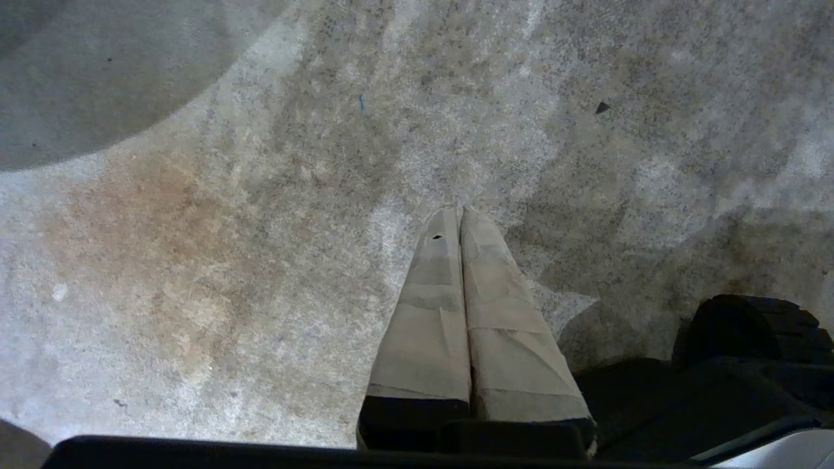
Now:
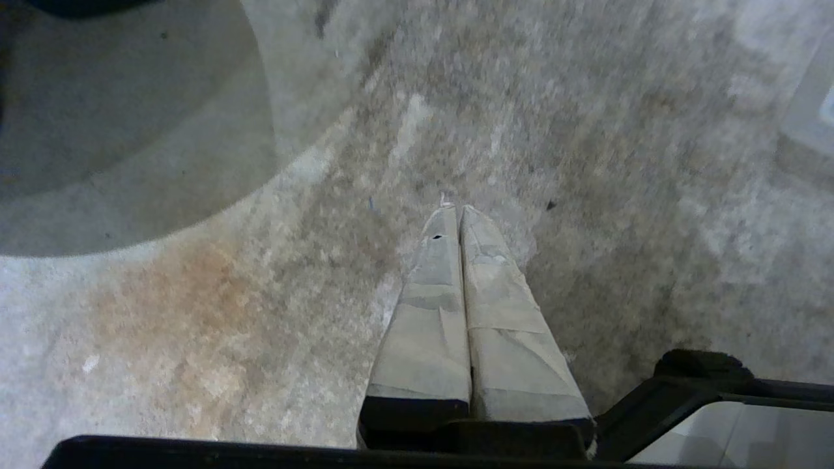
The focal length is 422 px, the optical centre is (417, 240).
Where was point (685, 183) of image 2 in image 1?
[798, 74]
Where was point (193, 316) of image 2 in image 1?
[160, 243]
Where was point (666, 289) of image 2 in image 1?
[734, 218]
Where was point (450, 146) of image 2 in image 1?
[469, 19]
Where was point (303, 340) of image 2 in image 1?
[291, 270]
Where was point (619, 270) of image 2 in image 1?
[679, 194]
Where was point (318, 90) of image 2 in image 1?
out of view
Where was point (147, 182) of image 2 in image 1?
[66, 74]
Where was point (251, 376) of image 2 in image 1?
[237, 307]
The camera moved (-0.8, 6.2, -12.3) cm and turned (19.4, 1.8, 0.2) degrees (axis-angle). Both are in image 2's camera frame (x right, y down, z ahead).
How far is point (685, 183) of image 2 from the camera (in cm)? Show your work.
In image 1: (798, 74)
Lens distortion: small
Without the rotation = (798, 74) rotated by (-19.4, -1.8, -0.2) degrees = (750, 226)
Disparity in x = 750 - 685 = 65 px
Pixels from centre = 750 - 417 = 333 px
Depth = (focal length * move right - pixels from centre * move ahead) / disparity = (422 * (-0.8) - 333 * (-12.3)) / 65 = (-337.6 - (-4095.9)) / 65 = 3758.3 / 65 = 57.8 cm
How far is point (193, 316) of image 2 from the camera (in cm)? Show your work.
In image 1: (160, 243)
Lens distortion: small
Without the rotation = (160, 243) rotated by (-19.4, -1.8, -0.2) degrees = (124, 395)
Disparity in y = 395 - 316 = 79 px
Pixels from centre = 395 - 240 = 155 px
Depth = (focal length * move down - pixels from centre * move ahead) / disparity = (422 * 6.2 - 155 * (-12.3)) / 79 = (2616.4 - (-1906.5)) / 79 = 4522.9 / 79 = 57.3 cm
